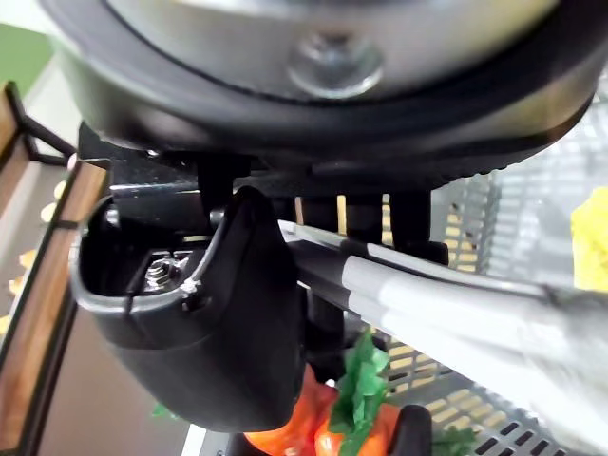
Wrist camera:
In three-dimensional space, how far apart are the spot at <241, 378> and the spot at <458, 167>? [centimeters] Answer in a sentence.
The spot at <241, 378> and the spot at <458, 167> are 7.1cm apart.
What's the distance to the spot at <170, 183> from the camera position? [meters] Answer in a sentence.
The spot at <170, 183> appears at a camera distance of 0.060m.
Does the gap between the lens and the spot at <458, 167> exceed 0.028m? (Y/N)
Y
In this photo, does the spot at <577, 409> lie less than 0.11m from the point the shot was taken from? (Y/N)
Y
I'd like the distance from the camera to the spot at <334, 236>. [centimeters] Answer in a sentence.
In this image, the depth of the spot at <334, 236> is roughly 9.5cm.
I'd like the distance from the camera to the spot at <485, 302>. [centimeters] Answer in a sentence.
Along the camera's viewing axis, the spot at <485, 302> is 6.3cm out.
